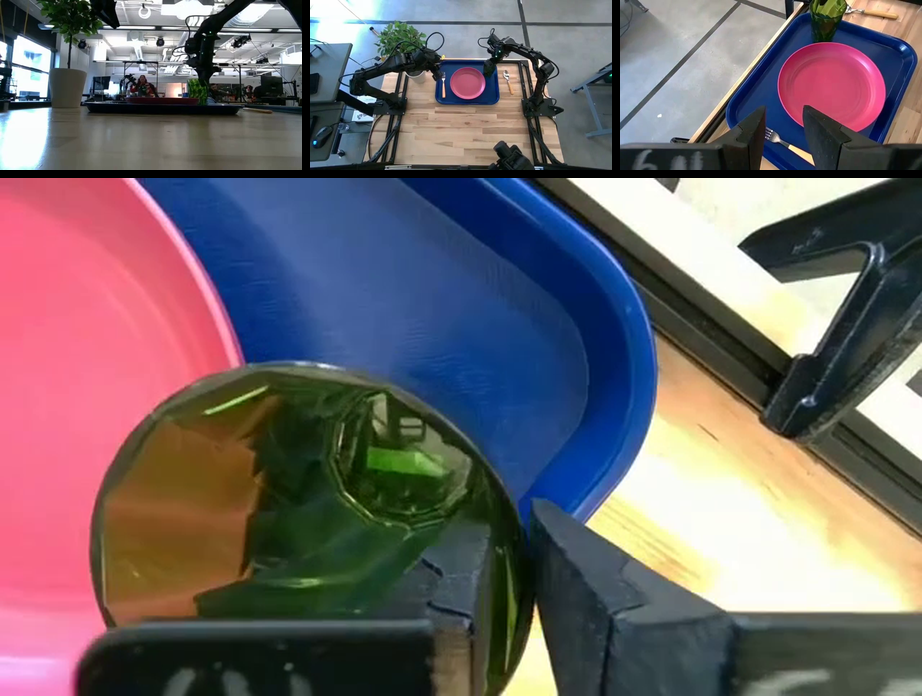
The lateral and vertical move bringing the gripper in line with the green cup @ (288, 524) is 5.4 cm to the left and 0.3 cm down.
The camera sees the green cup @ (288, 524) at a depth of 11.1 cm.
